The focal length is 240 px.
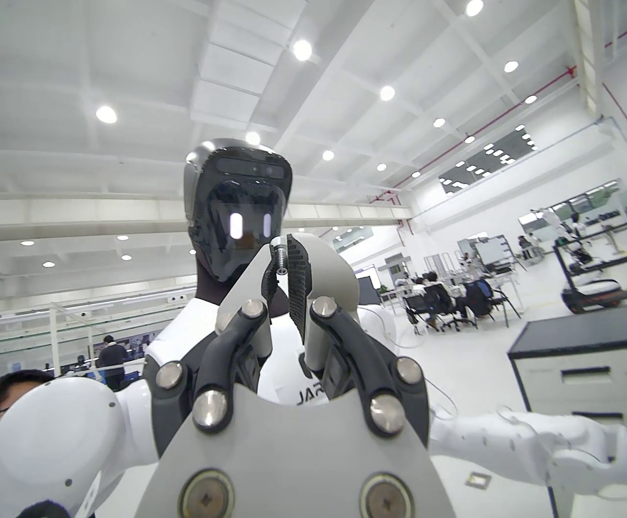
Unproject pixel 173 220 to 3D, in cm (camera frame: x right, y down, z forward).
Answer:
(-270.7, -59.4, 488.5)

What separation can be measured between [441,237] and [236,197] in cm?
808.2

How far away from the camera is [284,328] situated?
1.023 ft

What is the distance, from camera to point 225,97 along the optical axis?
3600mm

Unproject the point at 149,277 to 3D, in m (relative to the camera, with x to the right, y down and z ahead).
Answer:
(-4.225, 0.776, 6.416)

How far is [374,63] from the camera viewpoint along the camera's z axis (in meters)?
3.711

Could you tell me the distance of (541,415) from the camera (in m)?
0.350

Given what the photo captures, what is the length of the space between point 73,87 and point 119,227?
246.9 cm

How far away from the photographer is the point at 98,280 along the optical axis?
5986 millimetres

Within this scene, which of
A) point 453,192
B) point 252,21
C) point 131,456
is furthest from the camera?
point 453,192

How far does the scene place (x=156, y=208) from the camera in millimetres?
4875

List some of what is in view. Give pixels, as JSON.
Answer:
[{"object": "small threaded screw", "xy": [280, 257]}]

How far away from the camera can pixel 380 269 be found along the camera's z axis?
6967mm

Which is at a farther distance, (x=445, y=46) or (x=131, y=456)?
(x=445, y=46)

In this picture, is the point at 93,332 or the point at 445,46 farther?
the point at 93,332

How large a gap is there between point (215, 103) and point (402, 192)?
6388 millimetres

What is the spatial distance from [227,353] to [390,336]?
452 millimetres

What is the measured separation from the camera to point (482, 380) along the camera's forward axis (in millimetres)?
2285
